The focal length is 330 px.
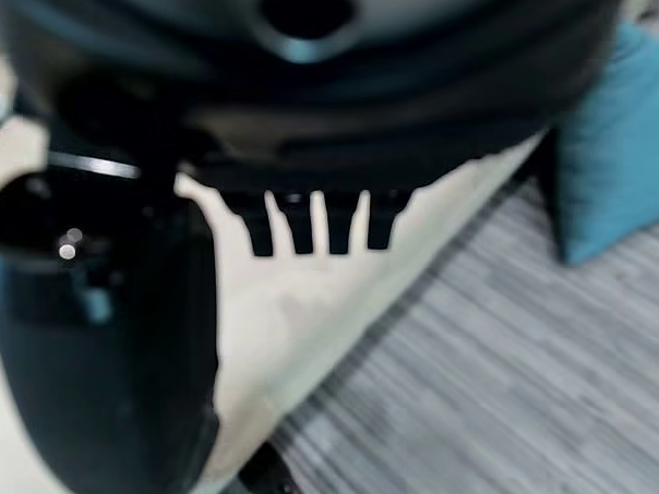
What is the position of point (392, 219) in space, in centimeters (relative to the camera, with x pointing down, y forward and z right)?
(-1.0, 11.6, 2.2)

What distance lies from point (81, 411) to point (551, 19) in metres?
0.110

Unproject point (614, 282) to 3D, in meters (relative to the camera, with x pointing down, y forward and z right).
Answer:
(0.073, 0.645, 0.578)

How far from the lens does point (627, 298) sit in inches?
24.76

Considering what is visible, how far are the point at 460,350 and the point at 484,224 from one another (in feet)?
0.996

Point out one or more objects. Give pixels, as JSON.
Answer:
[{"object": "teal cushion", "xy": [620, 131]}]

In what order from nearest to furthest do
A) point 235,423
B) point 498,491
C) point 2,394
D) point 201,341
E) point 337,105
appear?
point 337,105 < point 201,341 < point 2,394 < point 235,423 < point 498,491

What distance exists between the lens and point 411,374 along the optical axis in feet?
1.927

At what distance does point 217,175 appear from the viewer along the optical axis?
0.252 feet

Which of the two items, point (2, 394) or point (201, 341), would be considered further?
point (2, 394)

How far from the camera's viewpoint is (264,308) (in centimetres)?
25.8

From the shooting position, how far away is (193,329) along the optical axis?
0.085m

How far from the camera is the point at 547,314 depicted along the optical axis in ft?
2.059

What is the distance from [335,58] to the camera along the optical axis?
0.045 m

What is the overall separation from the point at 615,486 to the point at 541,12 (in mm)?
740

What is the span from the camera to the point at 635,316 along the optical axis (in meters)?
0.612

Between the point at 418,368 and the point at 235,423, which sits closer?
the point at 235,423

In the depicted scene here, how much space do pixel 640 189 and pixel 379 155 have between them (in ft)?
2.541
